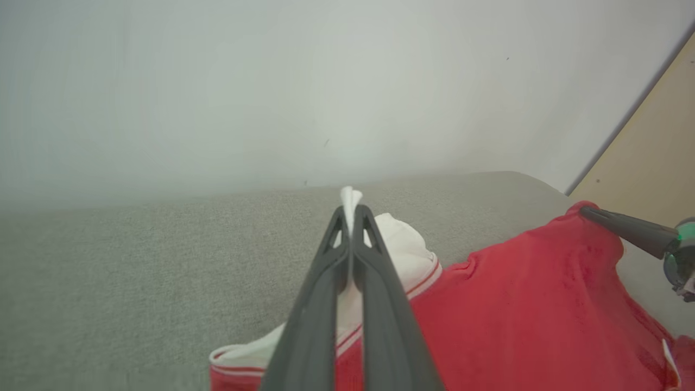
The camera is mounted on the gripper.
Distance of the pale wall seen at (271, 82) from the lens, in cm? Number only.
36.7
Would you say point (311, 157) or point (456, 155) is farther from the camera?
point (456, 155)
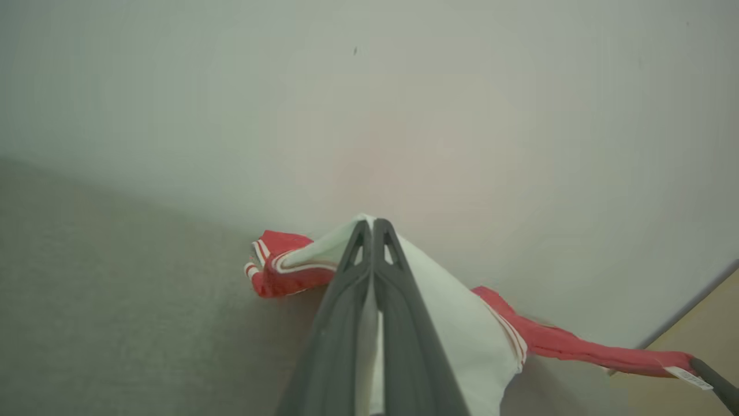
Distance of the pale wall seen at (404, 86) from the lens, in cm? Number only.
41.2
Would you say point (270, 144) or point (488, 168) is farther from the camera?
point (488, 168)
